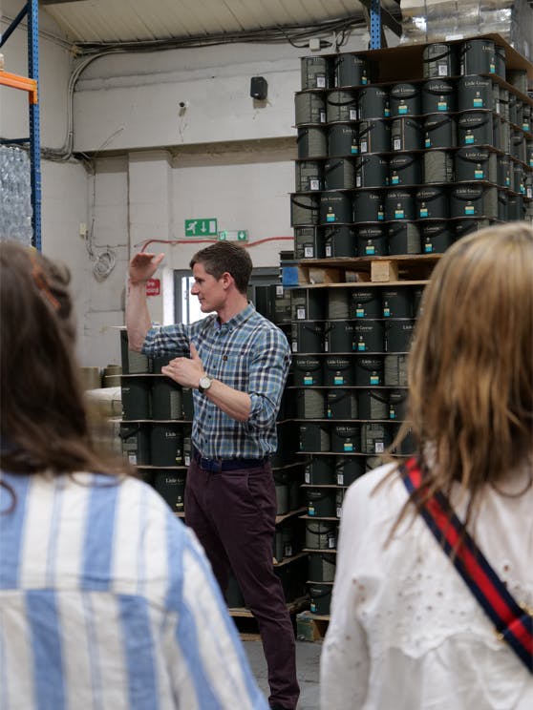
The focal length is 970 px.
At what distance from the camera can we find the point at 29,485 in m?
1.33

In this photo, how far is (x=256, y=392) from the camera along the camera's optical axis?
441cm

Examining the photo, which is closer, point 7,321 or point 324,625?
point 7,321

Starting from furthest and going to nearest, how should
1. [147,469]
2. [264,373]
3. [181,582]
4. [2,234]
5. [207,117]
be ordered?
[207,117], [147,469], [2,234], [264,373], [181,582]

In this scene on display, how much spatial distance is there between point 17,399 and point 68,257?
10922 mm

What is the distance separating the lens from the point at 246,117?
1135cm

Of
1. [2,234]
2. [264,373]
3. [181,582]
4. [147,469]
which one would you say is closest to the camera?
[181,582]

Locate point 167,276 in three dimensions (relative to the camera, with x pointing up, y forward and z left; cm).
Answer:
(97, 1194, 121)

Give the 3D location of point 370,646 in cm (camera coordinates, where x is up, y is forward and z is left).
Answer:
(-47, 156, -17)

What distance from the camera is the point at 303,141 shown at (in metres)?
6.20

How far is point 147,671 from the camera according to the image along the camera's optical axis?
1322 mm

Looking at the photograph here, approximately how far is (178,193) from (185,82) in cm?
132

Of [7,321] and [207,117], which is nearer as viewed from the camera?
[7,321]

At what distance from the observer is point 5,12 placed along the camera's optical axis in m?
10.6

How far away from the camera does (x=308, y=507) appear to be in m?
6.31

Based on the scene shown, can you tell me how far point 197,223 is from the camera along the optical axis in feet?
38.9

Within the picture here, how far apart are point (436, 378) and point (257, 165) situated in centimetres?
1041

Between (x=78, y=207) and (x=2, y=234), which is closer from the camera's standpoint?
(x=2, y=234)

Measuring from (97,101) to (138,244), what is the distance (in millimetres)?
1848

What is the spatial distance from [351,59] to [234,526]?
10.6 ft

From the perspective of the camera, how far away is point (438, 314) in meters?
1.50

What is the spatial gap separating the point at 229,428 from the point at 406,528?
9.97 feet

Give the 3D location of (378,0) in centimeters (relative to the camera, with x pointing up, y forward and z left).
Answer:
(242, 662, -76)
